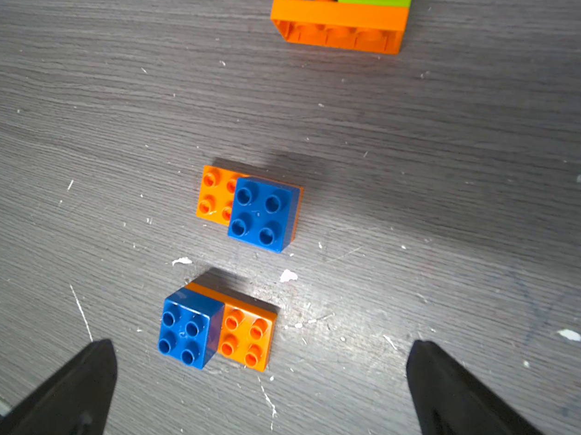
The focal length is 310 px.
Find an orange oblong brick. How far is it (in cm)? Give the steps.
Location: (319, 21)
Edges: (271, 12), (405, 29)
Span in the image = √((405 - 271)² + (29 - 12)²) = 135 px
Physical span ≈ 6.3 cm
Distance = focal length × physical span / span in the image = 310 × 6.3 / 135 = 14.5 cm
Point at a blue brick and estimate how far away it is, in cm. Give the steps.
Location: (193, 313)
Edges: (161, 323), (219, 333)
Span in the image = √((219 - 161)² + (333 - 323)²) = 59 px
Physical span ≈ 3.5 cm
Distance = focal length × physical span / span in the image = 310 × 3.5 / 59 = 18.4 cm
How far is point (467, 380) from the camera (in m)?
0.07
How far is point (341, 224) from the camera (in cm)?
17.8
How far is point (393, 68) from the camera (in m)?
0.17
